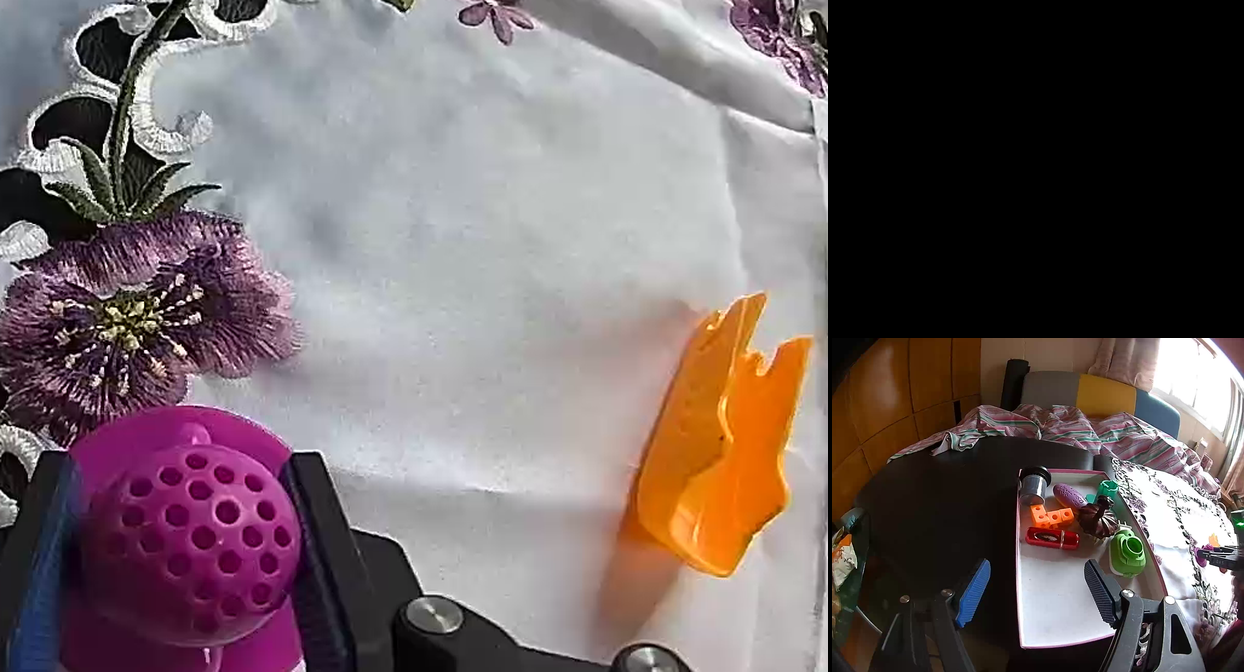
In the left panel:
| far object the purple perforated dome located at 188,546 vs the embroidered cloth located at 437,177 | embroidered cloth |
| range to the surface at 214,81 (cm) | 16.7 |
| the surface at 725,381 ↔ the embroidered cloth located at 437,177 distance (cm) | 8.6 |
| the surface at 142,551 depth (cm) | 9.8 |
